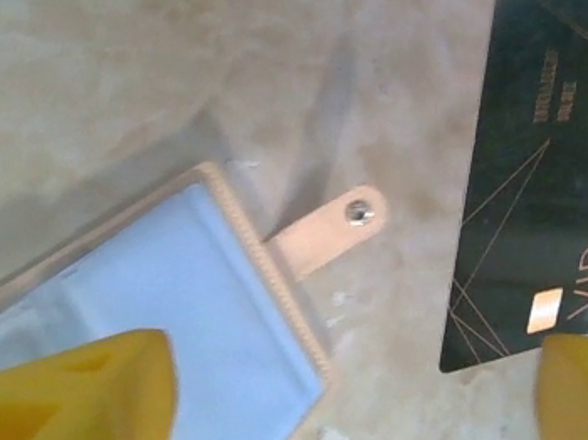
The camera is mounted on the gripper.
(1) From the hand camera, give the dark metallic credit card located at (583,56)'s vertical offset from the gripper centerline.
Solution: 2.7 cm up
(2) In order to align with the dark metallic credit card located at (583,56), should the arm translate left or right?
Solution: right
